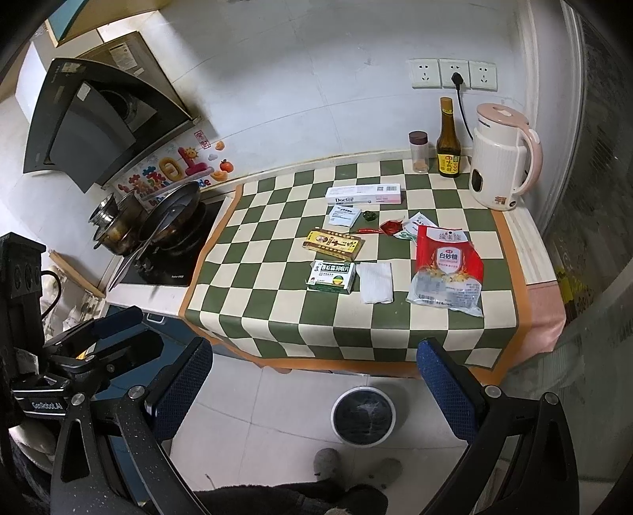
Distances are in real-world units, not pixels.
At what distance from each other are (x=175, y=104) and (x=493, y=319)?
100.8 centimetres

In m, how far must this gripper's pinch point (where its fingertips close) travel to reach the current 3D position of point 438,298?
0.390

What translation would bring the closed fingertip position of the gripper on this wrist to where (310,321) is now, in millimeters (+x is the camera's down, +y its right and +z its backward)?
(68, -15, -378)

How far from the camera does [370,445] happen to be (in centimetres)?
72.8

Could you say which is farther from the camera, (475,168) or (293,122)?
(293,122)

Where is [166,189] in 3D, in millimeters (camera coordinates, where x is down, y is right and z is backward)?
(-409, -745, -981)

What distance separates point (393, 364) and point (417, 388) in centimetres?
66.0

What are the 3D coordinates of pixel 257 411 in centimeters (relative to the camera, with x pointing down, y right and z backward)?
(78.7, -33.7, -118.8)

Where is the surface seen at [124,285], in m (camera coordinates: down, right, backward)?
(0.061, -0.933, -0.899)

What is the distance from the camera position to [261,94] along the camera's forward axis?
584 millimetres

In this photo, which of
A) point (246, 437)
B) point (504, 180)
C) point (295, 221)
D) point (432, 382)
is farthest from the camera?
point (246, 437)

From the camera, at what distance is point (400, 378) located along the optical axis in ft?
3.549

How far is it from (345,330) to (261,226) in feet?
1.414

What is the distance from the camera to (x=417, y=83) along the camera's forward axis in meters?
0.476

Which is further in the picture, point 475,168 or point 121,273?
point 121,273

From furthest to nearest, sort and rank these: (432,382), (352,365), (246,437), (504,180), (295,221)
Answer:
(246,437) > (295,221) > (352,365) > (504,180) > (432,382)

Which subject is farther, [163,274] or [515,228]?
[163,274]

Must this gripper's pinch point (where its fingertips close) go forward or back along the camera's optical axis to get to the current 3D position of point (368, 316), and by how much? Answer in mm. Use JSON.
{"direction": "forward", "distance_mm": 345}

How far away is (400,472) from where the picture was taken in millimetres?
790

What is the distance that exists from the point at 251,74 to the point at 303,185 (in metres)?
0.418

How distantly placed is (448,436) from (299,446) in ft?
2.472

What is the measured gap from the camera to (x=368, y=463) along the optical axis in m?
0.888

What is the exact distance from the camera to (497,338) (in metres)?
0.387

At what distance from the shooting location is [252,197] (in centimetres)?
84.4

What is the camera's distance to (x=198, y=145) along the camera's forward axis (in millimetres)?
766

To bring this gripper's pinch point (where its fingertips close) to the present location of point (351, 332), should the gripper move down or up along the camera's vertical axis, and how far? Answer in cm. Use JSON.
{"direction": "down", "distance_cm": 8.4}

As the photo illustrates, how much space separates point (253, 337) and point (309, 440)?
32.95 inches
